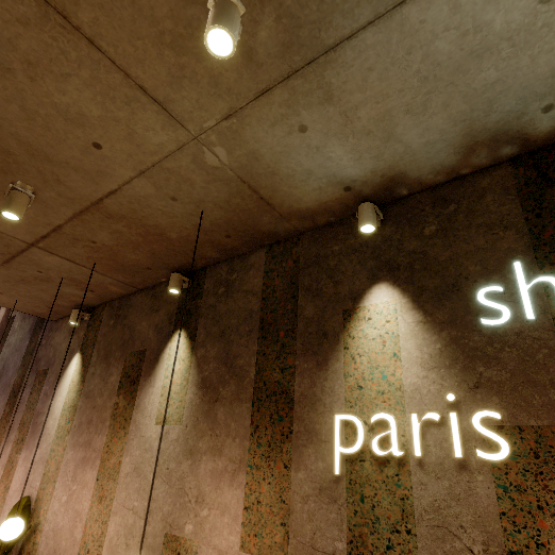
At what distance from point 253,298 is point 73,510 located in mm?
3618

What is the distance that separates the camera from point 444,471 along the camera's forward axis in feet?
6.89

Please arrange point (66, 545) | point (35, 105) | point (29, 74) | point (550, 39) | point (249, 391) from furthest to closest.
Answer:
point (66, 545) > point (249, 391) > point (35, 105) > point (29, 74) > point (550, 39)

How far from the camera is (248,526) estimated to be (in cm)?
277

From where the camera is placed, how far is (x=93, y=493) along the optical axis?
4193 millimetres

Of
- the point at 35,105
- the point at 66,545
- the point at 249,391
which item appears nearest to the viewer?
the point at 35,105

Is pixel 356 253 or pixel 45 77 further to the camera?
pixel 356 253

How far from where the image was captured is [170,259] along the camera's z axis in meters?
4.54

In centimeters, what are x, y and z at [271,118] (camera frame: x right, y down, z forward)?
(-3, -114, 257)

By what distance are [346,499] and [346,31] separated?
3.07 m

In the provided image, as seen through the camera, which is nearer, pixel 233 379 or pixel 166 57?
pixel 166 57

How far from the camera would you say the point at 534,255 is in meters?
2.32

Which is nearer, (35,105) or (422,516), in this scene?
(422,516)

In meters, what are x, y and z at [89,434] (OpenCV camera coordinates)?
(-2.61, 2.21, 4.76)

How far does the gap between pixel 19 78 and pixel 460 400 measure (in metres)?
3.68

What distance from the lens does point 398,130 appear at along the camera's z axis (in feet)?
8.39

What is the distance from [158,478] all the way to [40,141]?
340 centimetres

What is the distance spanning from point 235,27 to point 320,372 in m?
2.47

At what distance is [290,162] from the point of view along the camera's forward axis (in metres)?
2.92

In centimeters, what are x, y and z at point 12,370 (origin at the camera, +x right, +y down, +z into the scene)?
(-566, 203, 750)

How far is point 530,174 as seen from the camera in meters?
2.57

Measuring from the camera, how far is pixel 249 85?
236 cm

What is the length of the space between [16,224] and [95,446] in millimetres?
2943
